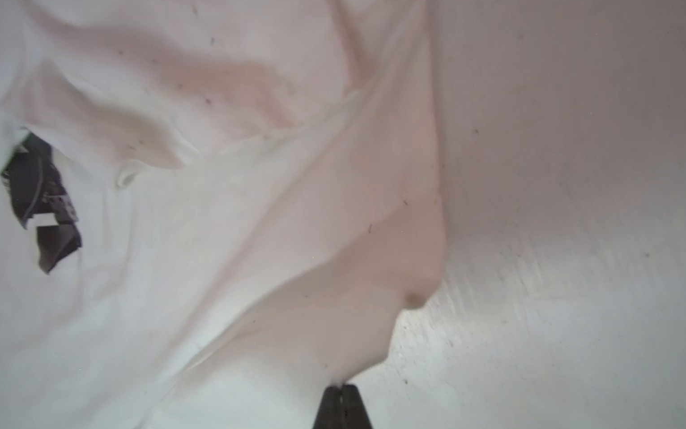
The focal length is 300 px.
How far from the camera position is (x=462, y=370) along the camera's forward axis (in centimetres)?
13.8

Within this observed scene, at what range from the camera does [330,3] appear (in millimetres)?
126

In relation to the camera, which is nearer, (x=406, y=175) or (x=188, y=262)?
(x=406, y=175)

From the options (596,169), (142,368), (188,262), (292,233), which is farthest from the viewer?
(142,368)

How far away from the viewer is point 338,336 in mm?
152

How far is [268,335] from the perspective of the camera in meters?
0.16

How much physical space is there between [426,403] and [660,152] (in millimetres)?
133

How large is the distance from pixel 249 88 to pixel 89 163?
8.7 centimetres

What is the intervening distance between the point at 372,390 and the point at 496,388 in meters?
0.06

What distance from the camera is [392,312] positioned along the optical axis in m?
0.14

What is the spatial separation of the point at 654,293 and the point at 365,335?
0.12m

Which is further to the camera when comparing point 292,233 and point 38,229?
point 38,229

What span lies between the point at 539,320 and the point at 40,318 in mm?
324

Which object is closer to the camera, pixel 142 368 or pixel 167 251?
pixel 167 251

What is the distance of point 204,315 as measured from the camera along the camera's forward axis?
0.17 meters

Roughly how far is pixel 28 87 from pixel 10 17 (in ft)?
0.12

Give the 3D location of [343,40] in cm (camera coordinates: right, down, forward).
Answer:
(0.0, -6.7, 12.7)

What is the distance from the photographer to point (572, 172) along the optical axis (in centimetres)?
11.4

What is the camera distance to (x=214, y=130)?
0.13 meters

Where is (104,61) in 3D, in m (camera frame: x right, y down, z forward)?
(-0.122, -0.073, 0.155)

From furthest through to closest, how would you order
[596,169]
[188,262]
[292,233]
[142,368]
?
1. [142,368]
2. [188,262]
3. [292,233]
4. [596,169]

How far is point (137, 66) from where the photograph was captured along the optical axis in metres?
0.15

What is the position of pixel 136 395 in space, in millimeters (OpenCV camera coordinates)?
(-144, 118, 201)
